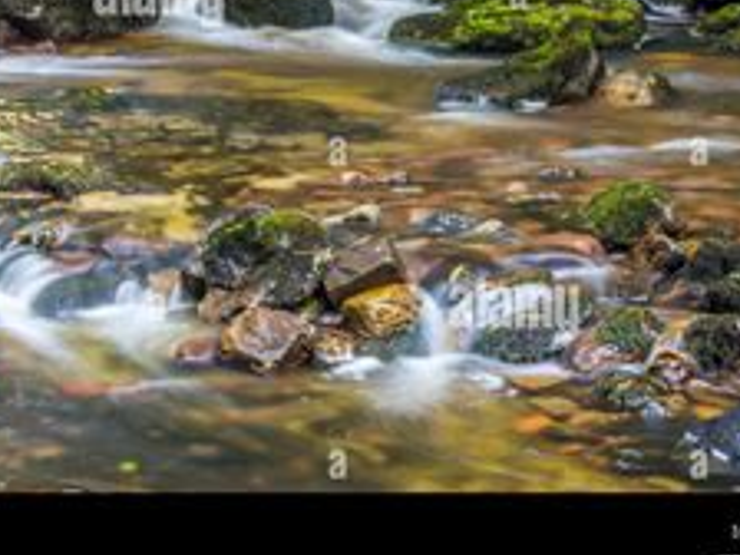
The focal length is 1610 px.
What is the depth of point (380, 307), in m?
5.79
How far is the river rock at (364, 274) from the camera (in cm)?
593.9
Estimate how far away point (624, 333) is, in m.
5.54
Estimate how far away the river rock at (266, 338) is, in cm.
559.0
